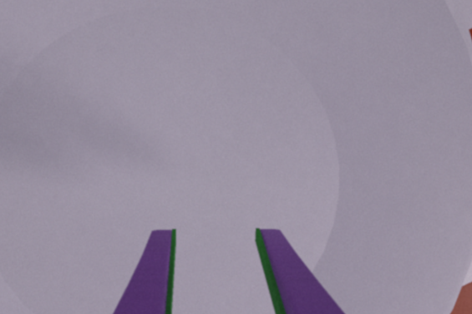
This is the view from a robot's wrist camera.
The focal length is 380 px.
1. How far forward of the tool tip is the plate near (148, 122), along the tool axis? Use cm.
2.8 centimeters
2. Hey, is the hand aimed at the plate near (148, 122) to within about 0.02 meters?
nope
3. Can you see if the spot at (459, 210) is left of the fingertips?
nope
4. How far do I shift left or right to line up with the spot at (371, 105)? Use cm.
6.1 centimeters to the right
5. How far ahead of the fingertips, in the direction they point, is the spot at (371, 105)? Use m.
0.033 meters
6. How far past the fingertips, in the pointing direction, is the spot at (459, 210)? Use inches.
0.9 inches
